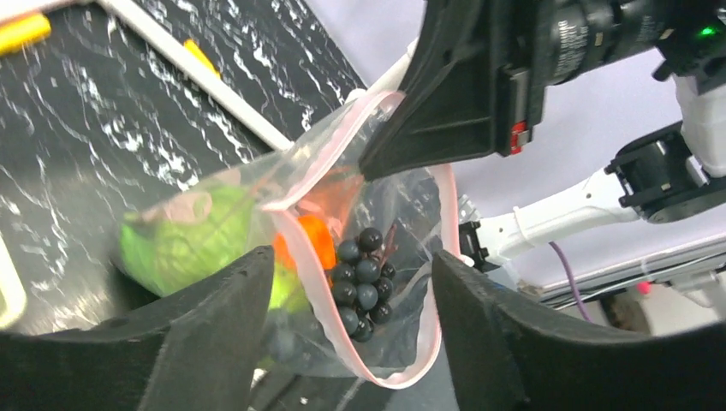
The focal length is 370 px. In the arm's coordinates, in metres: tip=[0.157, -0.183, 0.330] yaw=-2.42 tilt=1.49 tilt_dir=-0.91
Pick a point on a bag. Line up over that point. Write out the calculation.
Bag: at (295, 201)
Spot straight below the gripper: (153, 370)
Gap right in the image ≈ -0.016 m (measured parallel to the ground, though from here the point appears right of the landing spot)
Gap up in the image ≈ 0.030 m
Image right, in the arm's axes = (cos(yaw), sin(yaw)) = (cos(-2.42), sin(-2.42)) = (-0.751, -0.661)
Image up, in the arm's axes = (-sin(yaw), cos(yaw)) = (0.661, -0.751)
Move = gap right × image right + gap up × image up = -0.016 × (-0.751, -0.661) + 0.030 × (0.661, -0.751) = (0.032, -0.012) m
New position = tip + move = (0.157, -0.183) + (0.032, -0.012) = (0.189, -0.195) m
Length of the move = √(0.032² + (-0.012)²) = 0.034 m
Lined up before the move (within 0.02 m)? 0.034 ≥ 0.02, so no
